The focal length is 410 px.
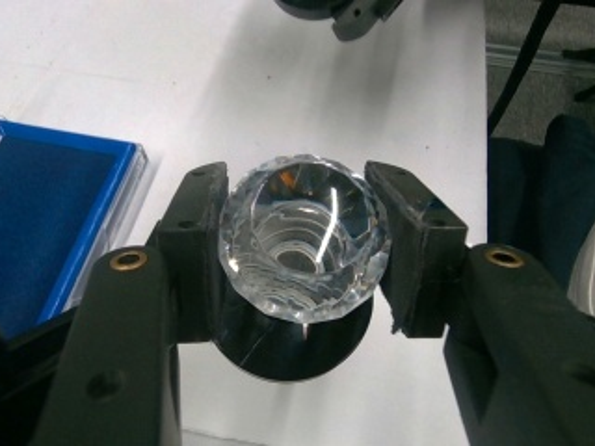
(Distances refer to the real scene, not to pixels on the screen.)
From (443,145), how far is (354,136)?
0.049 metres

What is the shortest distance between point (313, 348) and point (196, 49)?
22.1cm

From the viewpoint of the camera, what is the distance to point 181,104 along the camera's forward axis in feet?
0.779

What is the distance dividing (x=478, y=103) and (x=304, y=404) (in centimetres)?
19.4

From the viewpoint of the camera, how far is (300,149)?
225 millimetres

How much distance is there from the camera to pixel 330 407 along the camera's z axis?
0.168 meters

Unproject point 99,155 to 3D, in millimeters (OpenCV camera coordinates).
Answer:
(-102, -35, 203)

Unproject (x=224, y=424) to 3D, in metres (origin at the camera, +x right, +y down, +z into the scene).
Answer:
(-0.030, 0.083, 0.163)

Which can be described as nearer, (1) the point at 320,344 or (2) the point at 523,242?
(1) the point at 320,344

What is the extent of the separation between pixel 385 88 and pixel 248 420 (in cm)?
19.6

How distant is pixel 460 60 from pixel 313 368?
0.228 m

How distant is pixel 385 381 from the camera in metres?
0.173

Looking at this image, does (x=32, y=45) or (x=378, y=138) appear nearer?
(x=378, y=138)

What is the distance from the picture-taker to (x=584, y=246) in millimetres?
242

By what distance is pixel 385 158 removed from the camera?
8.79 inches

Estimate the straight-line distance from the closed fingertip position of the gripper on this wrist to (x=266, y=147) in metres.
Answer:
0.124

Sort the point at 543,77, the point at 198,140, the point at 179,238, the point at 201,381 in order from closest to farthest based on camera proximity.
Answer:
the point at 179,238, the point at 201,381, the point at 198,140, the point at 543,77

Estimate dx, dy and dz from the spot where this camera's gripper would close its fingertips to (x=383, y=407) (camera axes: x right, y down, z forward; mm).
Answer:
(37, 81, 61)

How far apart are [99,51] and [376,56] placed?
0.588 ft

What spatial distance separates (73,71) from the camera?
0.248 metres

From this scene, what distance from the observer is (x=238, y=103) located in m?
0.239

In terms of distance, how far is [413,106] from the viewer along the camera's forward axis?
240 millimetres

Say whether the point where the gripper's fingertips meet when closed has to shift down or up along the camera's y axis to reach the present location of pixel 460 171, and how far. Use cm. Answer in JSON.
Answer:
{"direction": "up", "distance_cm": 2.3}

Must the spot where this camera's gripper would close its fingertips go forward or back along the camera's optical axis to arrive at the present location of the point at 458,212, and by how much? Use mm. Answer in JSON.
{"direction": "forward", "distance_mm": 102}

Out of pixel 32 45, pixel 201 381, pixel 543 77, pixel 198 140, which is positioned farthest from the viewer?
pixel 543 77

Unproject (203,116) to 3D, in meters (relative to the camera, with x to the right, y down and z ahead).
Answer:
(-0.055, -0.063, 0.234)
